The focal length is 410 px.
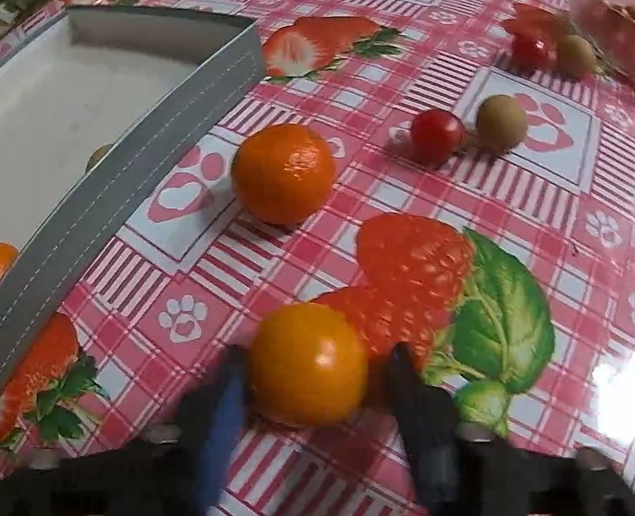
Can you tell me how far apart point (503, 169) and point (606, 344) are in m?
0.085

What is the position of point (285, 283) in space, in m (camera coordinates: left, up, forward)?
(0.011, -0.009, 0.145)

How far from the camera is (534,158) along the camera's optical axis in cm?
16.4

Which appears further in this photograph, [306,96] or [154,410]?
[306,96]

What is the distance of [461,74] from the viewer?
0.649 feet

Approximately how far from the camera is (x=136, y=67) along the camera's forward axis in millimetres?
223

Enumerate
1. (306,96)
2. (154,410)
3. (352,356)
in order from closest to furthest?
(352,356)
(154,410)
(306,96)

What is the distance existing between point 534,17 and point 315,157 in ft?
0.776

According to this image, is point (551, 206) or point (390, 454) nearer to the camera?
point (390, 454)

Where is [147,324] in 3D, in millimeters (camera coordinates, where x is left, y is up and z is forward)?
(63, -25, 141)

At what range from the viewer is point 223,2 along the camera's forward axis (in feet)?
0.885

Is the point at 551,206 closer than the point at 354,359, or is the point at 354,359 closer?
the point at 354,359

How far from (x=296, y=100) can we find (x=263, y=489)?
0.173 metres

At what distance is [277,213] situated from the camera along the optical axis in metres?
0.142

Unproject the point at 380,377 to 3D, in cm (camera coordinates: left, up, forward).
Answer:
(-2.0, -3.8, 12.5)

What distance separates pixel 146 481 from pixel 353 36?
0.245 m

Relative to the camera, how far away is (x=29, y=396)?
0.422 ft

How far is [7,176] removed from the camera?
0.189 metres

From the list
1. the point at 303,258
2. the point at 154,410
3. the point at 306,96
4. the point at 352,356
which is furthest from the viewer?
the point at 306,96

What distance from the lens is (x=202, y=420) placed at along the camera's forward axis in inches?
3.27

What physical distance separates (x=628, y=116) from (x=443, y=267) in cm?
16.5

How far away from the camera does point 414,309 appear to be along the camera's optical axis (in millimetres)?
135

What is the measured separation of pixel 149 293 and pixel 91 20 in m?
0.242
